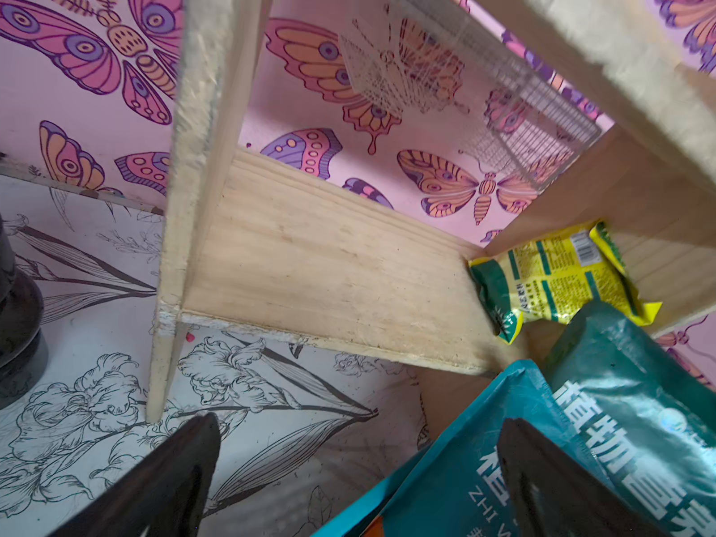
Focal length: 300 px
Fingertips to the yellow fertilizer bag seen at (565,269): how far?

0.312 m

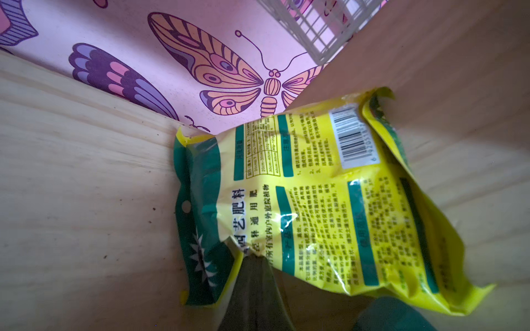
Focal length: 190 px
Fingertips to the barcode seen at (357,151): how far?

0.078 m

